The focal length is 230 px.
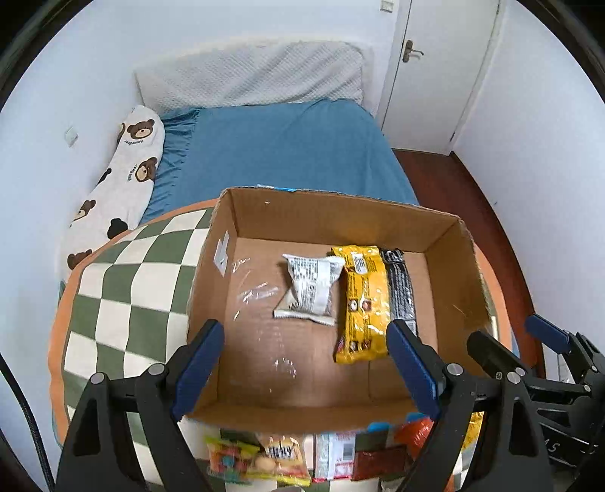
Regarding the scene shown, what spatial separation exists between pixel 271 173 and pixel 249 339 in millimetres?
741

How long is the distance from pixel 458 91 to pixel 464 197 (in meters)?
0.871

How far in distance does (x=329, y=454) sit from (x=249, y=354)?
0.589ft

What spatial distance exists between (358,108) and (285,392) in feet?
4.693

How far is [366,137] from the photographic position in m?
1.014

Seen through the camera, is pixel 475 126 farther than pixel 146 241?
Yes

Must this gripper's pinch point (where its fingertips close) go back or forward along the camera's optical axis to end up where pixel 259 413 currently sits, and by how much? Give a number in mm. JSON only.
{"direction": "forward", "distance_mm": 77}

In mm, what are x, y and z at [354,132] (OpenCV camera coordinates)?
(252, -604, 1029)

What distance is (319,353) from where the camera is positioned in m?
0.277

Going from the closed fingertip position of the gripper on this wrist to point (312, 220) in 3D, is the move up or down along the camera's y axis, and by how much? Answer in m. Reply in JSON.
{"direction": "up", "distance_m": 0.080}

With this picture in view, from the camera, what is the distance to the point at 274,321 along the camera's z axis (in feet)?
0.942

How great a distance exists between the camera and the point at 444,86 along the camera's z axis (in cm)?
114.6

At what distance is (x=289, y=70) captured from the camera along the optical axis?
1.043 m

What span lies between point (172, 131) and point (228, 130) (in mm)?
344

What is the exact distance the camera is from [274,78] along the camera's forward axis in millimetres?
1073

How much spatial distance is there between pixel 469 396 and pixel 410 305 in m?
0.250

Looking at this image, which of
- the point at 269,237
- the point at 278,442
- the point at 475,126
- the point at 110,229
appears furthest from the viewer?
the point at 475,126

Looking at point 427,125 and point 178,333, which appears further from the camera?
point 427,125

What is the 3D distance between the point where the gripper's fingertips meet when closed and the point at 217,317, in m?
0.167

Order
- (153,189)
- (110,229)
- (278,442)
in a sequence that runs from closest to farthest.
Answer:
(278,442)
(110,229)
(153,189)

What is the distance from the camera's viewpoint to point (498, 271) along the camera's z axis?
1197 millimetres

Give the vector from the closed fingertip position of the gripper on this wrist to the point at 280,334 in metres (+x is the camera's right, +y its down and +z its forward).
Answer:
(-0.028, 0.065, 0.151)

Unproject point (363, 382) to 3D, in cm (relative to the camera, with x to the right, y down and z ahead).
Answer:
(7.8, 16.3, 26.3)

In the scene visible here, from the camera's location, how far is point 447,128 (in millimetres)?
1490

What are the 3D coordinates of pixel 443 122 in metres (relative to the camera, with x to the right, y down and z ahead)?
(1.152, -1.088, 1.445)

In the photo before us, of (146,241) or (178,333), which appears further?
(146,241)

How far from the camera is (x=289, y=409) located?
0.765 feet
